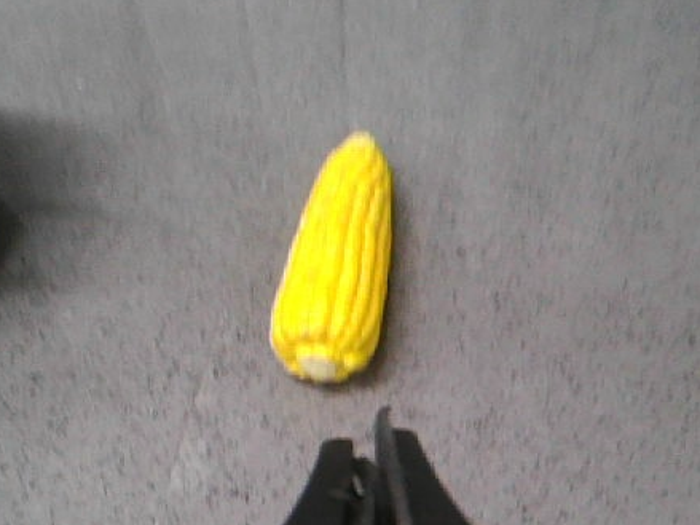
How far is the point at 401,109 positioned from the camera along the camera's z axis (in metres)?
0.554

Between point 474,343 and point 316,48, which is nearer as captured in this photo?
point 474,343

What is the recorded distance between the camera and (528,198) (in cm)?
47.8

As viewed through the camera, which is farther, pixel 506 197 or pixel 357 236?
pixel 506 197

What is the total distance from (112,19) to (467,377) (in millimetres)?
455

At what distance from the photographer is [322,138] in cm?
52.9

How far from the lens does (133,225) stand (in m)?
0.465

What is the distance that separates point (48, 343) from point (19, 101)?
24.6cm

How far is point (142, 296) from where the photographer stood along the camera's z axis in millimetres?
423

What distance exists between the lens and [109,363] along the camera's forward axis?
0.389 meters

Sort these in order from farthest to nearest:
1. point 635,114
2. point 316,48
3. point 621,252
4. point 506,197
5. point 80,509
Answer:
1. point 316,48
2. point 635,114
3. point 506,197
4. point 621,252
5. point 80,509

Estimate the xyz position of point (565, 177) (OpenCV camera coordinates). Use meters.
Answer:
(0.134, -0.053, 0.491)

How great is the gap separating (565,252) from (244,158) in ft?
0.696

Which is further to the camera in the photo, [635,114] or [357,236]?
[635,114]

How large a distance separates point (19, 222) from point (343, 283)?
0.221 meters

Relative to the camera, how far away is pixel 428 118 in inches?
21.44

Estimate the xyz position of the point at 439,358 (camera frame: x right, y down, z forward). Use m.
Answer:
(0.044, 0.047, 0.387)

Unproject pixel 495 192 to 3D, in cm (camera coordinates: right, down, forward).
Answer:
(8.9, -4.3, 48.2)

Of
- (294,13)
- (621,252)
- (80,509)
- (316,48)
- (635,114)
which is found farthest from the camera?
(294,13)

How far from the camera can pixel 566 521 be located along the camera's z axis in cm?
32.3

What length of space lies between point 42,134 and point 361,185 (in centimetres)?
24.6

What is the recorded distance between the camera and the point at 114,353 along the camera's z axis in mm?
393

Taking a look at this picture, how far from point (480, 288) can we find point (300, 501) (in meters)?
0.339
